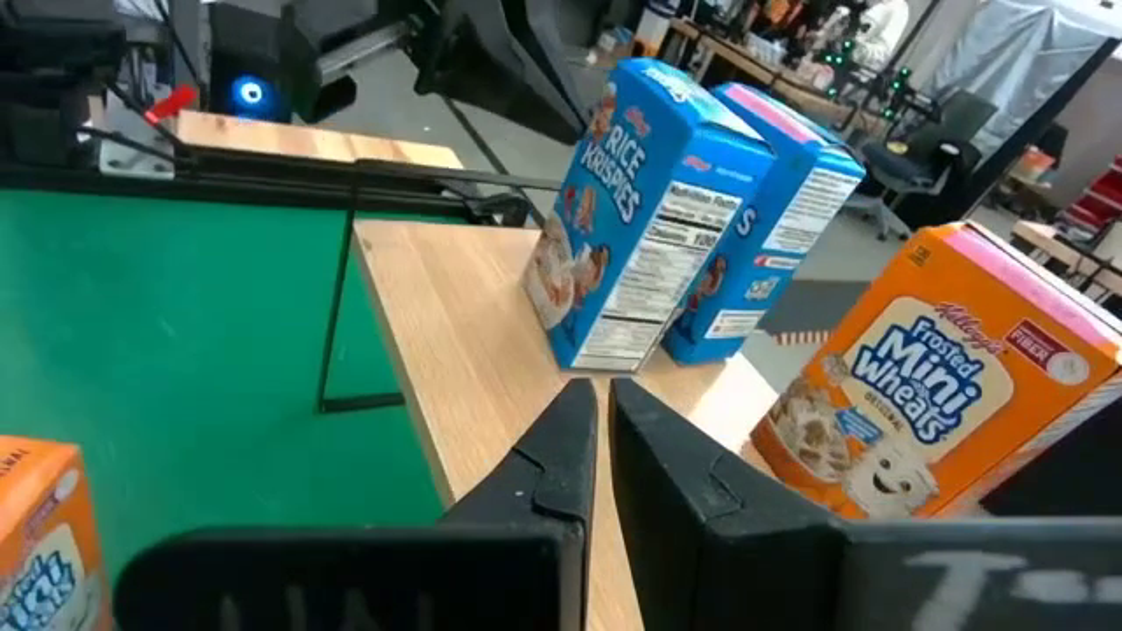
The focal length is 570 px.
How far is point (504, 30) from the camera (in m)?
0.243
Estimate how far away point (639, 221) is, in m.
0.217
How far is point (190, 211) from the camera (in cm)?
47.8
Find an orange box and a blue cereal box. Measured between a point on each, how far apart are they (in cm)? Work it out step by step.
Orange box: pixel (959, 370), depth ≈ 19.1 cm
Blue cereal box: pixel (672, 160), depth ≈ 20.1 cm
Difference in the image plane ≈ 12.1 cm
Depth difference = 20.1 − 19.1 = 1.0 cm
Straight-line distance = √(difference in the image plane² + depth difference²) = √(12.1² + 1.0²) = 12.1 cm
